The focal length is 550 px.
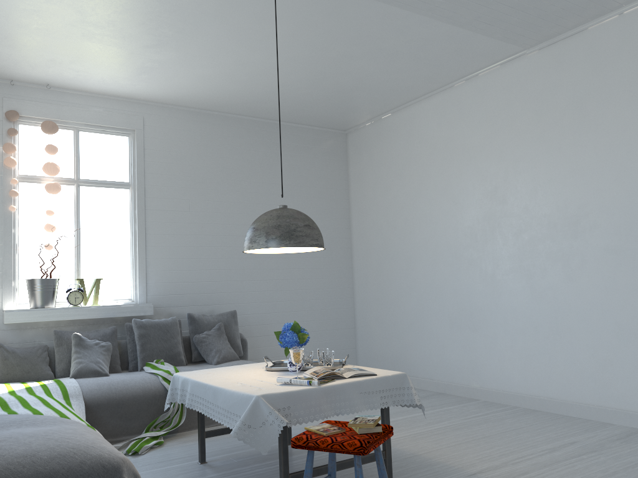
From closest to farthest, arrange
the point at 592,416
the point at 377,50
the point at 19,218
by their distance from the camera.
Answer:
the point at 592,416
the point at 377,50
the point at 19,218

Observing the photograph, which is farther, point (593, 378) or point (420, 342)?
point (420, 342)

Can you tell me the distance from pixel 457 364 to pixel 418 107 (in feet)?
10.6

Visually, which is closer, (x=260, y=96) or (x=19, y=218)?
(x=19, y=218)

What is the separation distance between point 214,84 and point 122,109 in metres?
1.22

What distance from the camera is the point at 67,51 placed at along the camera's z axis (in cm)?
531

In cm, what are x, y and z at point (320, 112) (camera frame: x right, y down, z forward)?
(2, -184, 742)

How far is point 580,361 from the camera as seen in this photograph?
5202 mm

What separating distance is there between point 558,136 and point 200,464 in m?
4.42

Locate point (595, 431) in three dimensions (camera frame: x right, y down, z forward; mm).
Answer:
(2344, 1551, 4687)

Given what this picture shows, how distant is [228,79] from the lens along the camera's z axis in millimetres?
6169

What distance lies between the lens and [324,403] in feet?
10.8

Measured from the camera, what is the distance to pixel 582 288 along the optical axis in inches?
204

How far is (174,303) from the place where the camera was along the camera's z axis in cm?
673

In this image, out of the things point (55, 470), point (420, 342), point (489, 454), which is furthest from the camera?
point (420, 342)

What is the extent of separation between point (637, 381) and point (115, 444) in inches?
181

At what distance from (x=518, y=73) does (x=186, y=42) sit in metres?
3.40

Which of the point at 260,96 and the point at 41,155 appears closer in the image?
the point at 41,155

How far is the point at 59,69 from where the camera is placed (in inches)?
225

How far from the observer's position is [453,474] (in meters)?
3.77

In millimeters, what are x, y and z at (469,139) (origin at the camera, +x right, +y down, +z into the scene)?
(1731, -1266, 6355)

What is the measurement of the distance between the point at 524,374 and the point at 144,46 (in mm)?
4995

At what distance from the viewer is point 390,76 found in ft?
20.6
